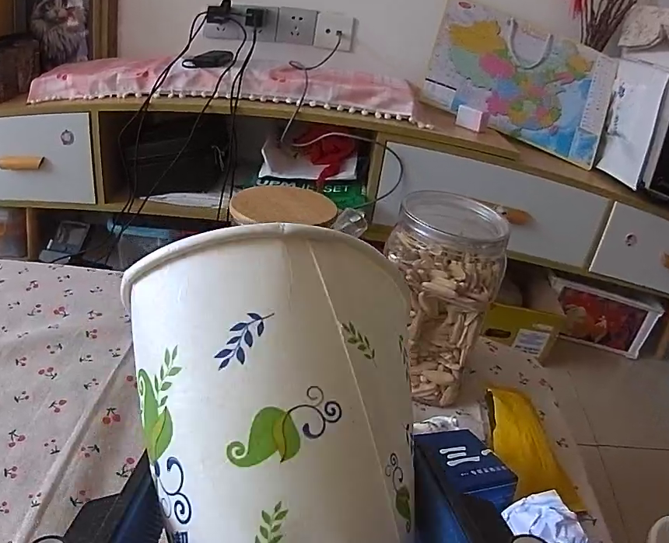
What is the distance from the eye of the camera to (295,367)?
8.8cm

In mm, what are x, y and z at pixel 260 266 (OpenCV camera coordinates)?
(-14, -1, 94)

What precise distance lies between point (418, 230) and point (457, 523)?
26.4cm

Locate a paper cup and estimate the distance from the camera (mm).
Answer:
[272,430], 83 mm

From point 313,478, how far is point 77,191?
39.35 inches

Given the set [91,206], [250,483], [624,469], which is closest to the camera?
[250,483]

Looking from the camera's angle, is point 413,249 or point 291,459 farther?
point 413,249

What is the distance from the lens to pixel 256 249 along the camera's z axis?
96mm

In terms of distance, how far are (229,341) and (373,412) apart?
1.23 inches

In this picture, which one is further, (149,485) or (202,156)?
(202,156)

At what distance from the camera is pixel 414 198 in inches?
14.14

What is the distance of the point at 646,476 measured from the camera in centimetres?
73.4

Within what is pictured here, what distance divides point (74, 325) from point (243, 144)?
0.698 metres

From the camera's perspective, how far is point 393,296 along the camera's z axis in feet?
0.366

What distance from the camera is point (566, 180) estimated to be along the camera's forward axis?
0.861m

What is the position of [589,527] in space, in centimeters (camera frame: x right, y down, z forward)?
(20.4, 18.8, 29.4)

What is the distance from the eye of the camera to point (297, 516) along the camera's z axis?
7.8cm

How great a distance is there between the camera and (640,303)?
1009mm
